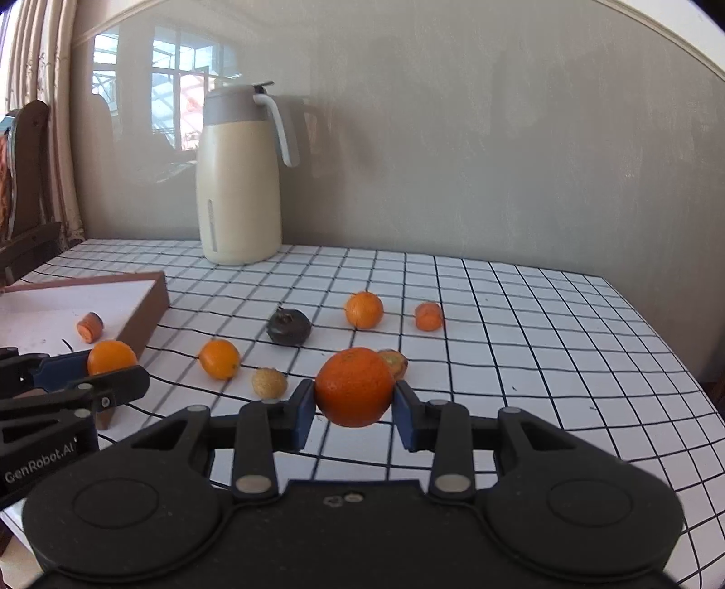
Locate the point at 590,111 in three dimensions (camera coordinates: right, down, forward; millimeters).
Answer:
(404, -342, 404)

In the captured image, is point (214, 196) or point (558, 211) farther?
point (558, 211)

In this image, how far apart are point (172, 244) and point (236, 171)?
0.256 meters

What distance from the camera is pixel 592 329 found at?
360mm

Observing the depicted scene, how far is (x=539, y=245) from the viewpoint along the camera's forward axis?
0.537 metres

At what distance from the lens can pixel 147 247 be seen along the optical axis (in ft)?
1.886

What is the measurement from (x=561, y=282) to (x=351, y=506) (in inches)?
21.88

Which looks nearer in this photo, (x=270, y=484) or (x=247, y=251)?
(x=270, y=484)

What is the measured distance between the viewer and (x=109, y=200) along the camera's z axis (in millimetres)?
626

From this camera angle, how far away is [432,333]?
352mm

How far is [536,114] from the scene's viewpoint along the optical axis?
433mm

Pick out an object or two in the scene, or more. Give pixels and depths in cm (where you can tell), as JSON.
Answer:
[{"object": "dark mangosteen", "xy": [288, 326], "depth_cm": 31.7}, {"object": "small tan fruit", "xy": [269, 383], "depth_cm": 24.9}, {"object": "wooden chair", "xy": [27, 181]}]

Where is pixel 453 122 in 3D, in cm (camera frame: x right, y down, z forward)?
(15.6, -30.0, 46.9)

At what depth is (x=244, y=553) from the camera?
39 mm

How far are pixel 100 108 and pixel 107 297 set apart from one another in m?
0.560

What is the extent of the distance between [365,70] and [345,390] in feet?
1.724

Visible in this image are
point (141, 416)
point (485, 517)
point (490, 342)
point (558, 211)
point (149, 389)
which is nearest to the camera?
point (485, 517)

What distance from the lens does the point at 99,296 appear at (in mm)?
355
